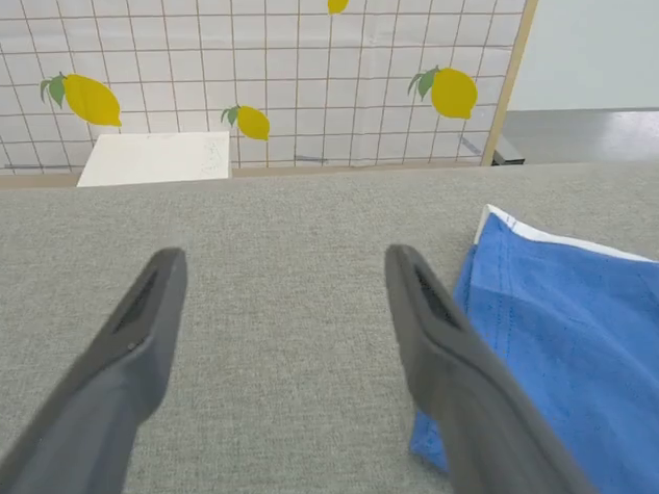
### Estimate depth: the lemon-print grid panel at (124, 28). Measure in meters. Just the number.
0.695

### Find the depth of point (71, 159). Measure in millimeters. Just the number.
816

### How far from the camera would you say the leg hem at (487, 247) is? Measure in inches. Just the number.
11.0

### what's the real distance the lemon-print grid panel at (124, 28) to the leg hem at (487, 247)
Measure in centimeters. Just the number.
64.6

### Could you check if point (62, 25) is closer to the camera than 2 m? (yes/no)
yes

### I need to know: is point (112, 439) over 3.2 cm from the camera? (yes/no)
yes

